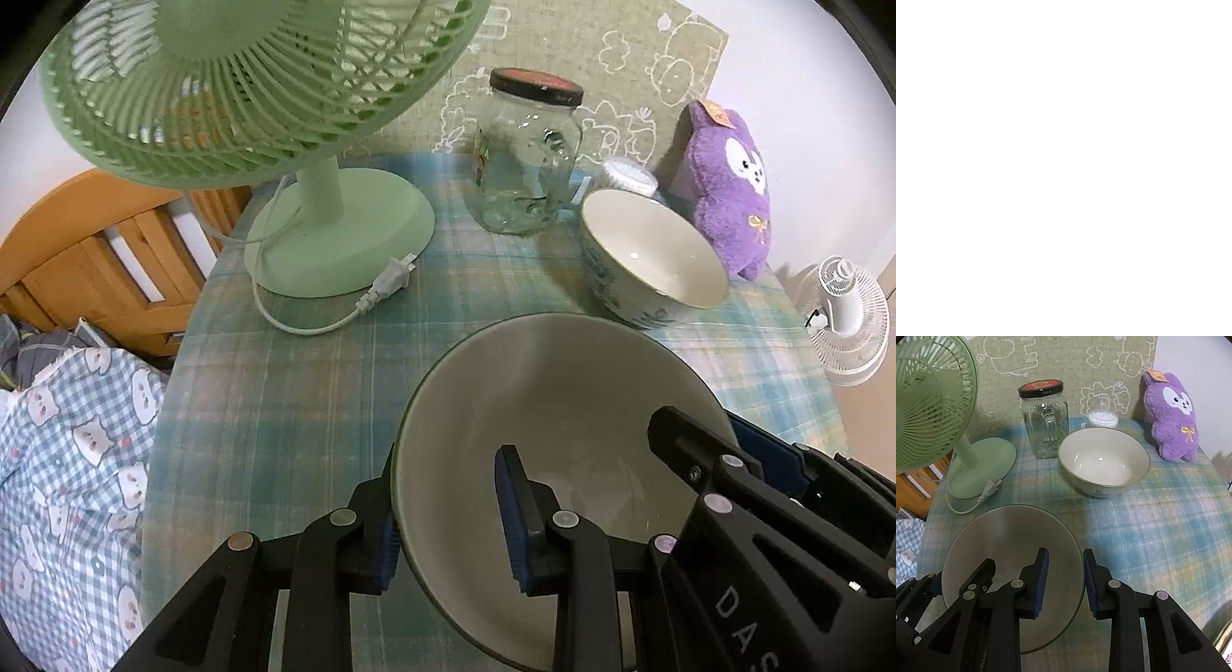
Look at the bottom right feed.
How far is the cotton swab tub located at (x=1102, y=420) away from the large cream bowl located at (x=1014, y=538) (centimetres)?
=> From the cotton swab tub located at (x=1102, y=420) to the large cream bowl located at (x=1014, y=538) it is 23.1 cm.
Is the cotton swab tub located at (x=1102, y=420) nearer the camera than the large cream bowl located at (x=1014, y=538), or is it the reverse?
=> Between the cotton swab tub located at (x=1102, y=420) and the large cream bowl located at (x=1014, y=538), the one closer to the camera is the large cream bowl.
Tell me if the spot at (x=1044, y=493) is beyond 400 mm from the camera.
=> No
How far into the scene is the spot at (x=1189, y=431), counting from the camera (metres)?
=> From the viewpoint of this photo, the spot at (x=1189, y=431) is 0.230 m away.
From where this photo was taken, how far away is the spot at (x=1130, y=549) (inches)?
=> Seen from the camera, the spot at (x=1130, y=549) lies at a depth of 7.7 in.
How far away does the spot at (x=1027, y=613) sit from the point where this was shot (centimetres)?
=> Relative to the camera, the spot at (x=1027, y=613) sits at a depth of 6.1 cm.
